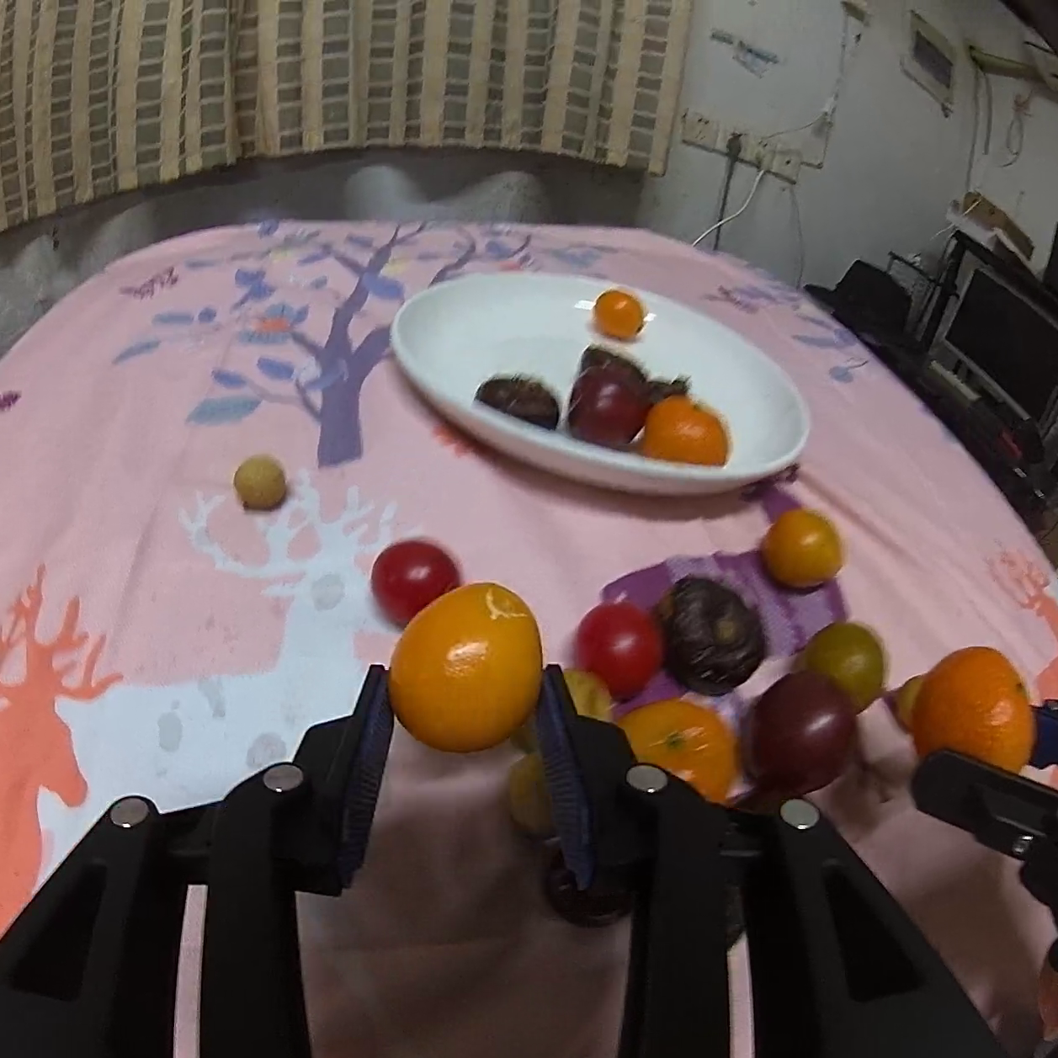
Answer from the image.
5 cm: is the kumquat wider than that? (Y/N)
N
